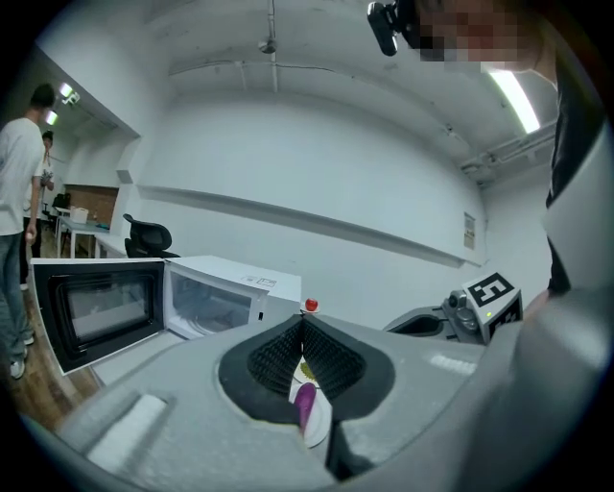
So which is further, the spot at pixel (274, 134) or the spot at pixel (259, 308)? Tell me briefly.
That would be the spot at pixel (274, 134).
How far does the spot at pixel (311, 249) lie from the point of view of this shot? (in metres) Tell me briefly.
Looks like 1.47 m.
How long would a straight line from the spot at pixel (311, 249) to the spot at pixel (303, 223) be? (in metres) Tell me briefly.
Approximately 0.28 m.
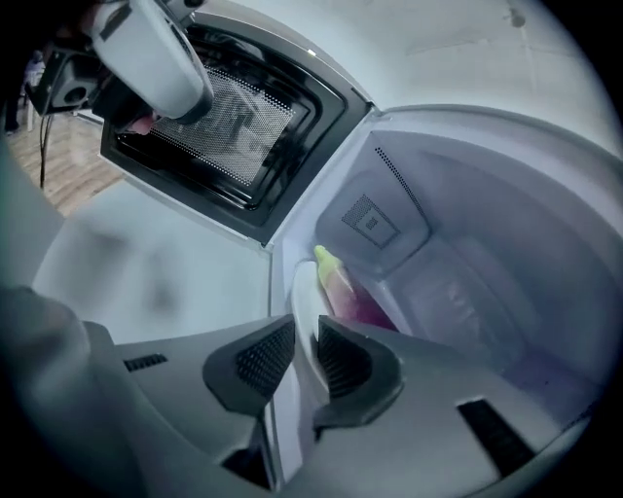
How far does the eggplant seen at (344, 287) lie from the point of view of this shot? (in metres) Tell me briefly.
Looks like 0.14 m.
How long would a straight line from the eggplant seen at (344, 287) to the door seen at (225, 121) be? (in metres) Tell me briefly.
Approximately 0.23 m.
